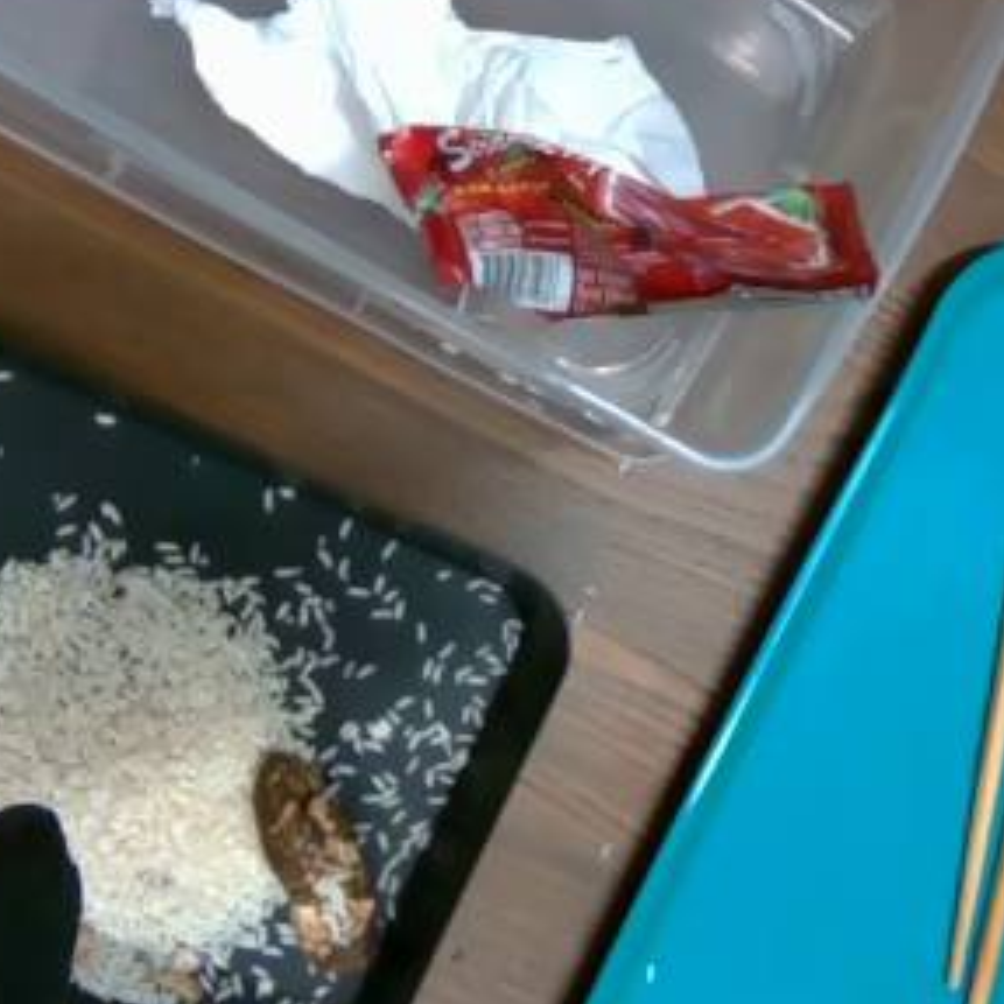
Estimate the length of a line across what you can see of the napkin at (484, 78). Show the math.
True size ≈ 12.6 cm
Edge pixels: (223, 109), (640, 61)
Apparent size = √((640 − 223)² + (109 − 61)²) = 420 px
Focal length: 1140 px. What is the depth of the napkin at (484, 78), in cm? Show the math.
Distance = focal length × true size ÷ apparent size = 1140 × 12.6 ÷ 420 = 34.2 cm
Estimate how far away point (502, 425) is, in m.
0.376
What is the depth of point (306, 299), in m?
0.362
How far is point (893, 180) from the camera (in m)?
0.309
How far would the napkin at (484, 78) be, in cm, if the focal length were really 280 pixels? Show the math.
Distance = focal length × true size ÷ apparent size = 280 × 12.6 ÷ 420 = 8.4 cm
